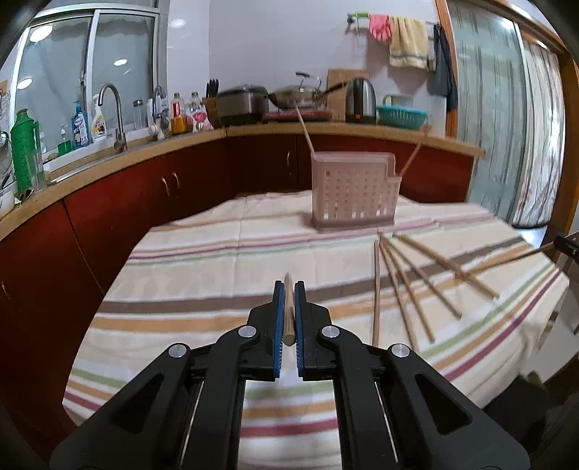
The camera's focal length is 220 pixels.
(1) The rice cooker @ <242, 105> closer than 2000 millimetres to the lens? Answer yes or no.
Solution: yes
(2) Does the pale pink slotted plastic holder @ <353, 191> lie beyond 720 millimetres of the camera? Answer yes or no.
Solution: no
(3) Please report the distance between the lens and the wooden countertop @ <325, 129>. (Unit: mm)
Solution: 781 millimetres
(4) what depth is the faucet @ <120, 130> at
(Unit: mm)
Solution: 785 millimetres
